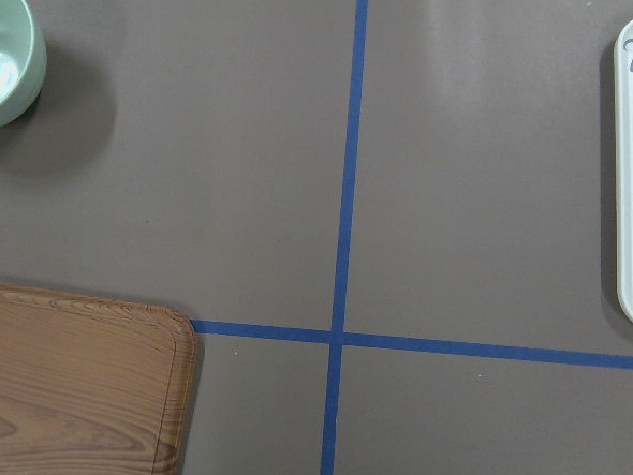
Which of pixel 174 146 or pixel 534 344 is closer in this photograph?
pixel 534 344

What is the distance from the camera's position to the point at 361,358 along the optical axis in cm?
39.0

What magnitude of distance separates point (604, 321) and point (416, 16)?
29.8 centimetres

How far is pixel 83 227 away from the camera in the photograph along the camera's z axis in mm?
413

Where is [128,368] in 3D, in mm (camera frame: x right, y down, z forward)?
(-143, 100, 378)

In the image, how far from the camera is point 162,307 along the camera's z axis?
39.4 centimetres

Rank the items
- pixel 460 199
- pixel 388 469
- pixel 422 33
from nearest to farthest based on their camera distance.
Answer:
pixel 388 469
pixel 460 199
pixel 422 33

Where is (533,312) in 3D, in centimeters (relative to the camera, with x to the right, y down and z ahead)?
(17.1, 5.9, 39.2)

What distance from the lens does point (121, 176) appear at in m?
0.421

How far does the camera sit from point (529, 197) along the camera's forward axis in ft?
1.339

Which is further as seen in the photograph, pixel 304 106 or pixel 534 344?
pixel 304 106

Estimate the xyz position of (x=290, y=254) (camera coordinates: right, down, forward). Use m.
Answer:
(-0.021, 0.014, 0.406)

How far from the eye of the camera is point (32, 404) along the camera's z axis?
375 mm

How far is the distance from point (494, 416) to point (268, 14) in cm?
38.5

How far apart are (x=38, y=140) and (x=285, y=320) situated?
26.2 centimetres

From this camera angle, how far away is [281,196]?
41.5 cm

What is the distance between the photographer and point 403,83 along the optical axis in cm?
43.0

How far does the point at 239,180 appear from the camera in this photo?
1.371 feet

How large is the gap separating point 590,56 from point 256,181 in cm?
30.4

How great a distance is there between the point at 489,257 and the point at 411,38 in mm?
201

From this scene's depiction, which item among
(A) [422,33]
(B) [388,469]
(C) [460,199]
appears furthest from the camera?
(A) [422,33]

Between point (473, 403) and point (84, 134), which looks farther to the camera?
point (84, 134)

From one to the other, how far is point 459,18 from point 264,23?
6.73 inches
